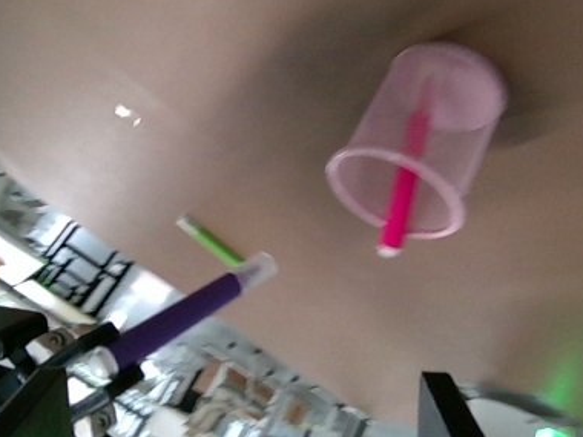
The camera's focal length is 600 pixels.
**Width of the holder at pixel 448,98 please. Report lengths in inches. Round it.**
Around 3in, I'd say.

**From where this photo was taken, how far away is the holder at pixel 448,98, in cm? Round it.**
The depth is 38cm.

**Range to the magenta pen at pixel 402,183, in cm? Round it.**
The camera is 37cm from the magenta pen at pixel 402,183.

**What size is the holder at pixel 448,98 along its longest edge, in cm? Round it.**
That's around 13cm.

